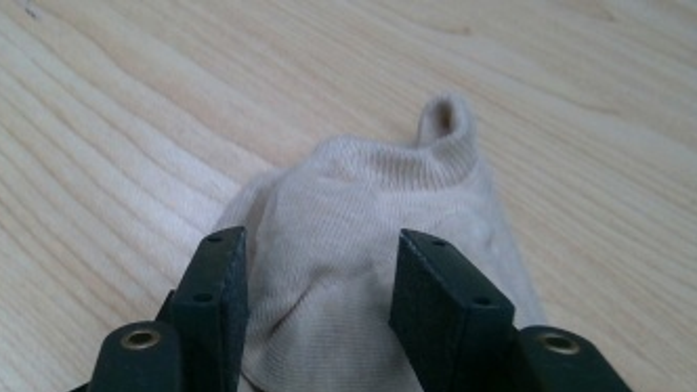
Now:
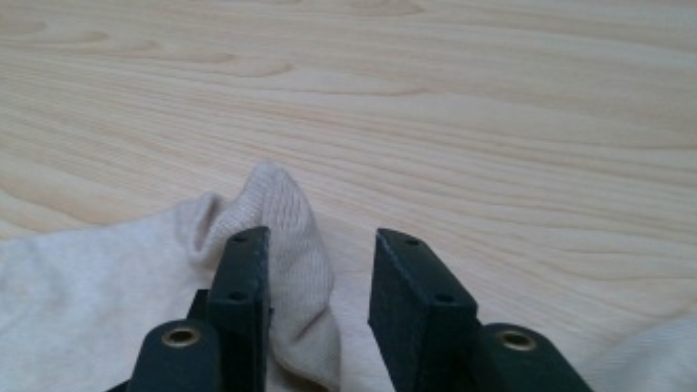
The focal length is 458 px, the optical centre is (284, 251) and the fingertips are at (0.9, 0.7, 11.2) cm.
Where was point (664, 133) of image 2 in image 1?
out of view
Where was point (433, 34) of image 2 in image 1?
[625, 51]
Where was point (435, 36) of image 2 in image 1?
[627, 55]
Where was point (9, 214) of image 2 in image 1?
[115, 91]
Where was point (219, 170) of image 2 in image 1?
[384, 125]
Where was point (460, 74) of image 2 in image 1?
[653, 108]
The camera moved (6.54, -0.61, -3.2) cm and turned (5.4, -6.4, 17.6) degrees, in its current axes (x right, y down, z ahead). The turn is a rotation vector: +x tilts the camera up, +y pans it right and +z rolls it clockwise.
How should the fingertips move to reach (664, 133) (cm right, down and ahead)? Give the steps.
In image 1: out of view, so can't triangulate
Depth ≈ 16.7 cm
Right of the camera ≈ 14.0 cm
Down from the camera ≈ -4.4 cm
Offset = (right, down, depth) − fingertips = (14.0, -4.4, 16.7) − (0.9, 0.7, 11.2) = (13.1, -5.1, 5.5) cm
Would closing now pinch that exact spot? no
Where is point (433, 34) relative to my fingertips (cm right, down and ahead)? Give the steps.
In image 1: (625, 51)
Lens distortion: small
Corrected for the turn = (625, 51) rotated by (-5.4, 6.4, -17.6) degrees = (616, -18)
Disparity in x = 616 − 433 = 183 px
Pixels from centre = 616 − 284 = 332 px
Depth = (focal length × move right − pixels from centre × move ahead) ÷ disparity = (458 × 6.54 − 332 × (-3.2)) ÷ 183 = (2995.32 − (-1062.4)) ÷ 183 = 4057.72 ÷ 183 = 22.2 cm
Right of the camera = (x − centre x) × depth ÷ focal length = (433 − 284) × 22.2 ÷ 458 = 7.2 cm
Down from the camera = (y − centre y) × depth ÷ focal length = (34 − 251) × 22.2 ÷ 458 = -10.5 cm
Offset = (right, down, depth) − fingertips = (7.2, -10.5, 22.2) − (0.9, 0.7, 11.2) = (6.3, -11.2, 11.0) cm
Would closing now pinch that exact spot? no
